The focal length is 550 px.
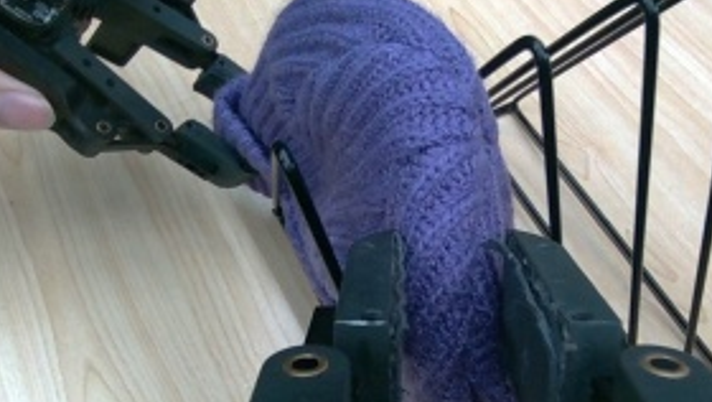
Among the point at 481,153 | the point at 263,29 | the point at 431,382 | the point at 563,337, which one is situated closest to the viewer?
the point at 563,337

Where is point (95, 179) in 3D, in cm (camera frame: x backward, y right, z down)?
(-33.5, -15.0, -1.2)

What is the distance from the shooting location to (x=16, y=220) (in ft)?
1.062

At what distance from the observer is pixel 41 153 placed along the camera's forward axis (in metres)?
0.346

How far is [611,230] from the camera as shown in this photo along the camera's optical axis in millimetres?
288

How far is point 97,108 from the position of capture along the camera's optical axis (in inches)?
8.60

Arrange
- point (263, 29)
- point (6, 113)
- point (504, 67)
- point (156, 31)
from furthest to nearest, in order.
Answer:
point (263, 29), point (504, 67), point (156, 31), point (6, 113)

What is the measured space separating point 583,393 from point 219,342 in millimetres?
234

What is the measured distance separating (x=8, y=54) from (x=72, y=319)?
0.482 ft

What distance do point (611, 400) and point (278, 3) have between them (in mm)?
377

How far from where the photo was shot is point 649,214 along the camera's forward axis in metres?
0.295

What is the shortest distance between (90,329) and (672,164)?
332mm

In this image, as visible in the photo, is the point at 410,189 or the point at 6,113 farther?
the point at 6,113

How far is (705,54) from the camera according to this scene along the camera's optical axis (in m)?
0.349

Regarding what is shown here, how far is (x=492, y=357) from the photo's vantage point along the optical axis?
0.099 metres

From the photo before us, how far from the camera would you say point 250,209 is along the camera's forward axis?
317mm

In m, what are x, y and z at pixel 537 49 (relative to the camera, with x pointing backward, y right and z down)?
(-0.130, 0.043, -0.036)

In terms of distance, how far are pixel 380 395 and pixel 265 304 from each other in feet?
0.722

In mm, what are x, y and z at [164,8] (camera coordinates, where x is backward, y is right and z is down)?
(-248, -80, -81)

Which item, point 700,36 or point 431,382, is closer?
point 431,382

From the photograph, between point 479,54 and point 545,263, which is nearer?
point 545,263

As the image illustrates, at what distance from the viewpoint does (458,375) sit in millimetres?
98

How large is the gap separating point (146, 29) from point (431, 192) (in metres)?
0.186
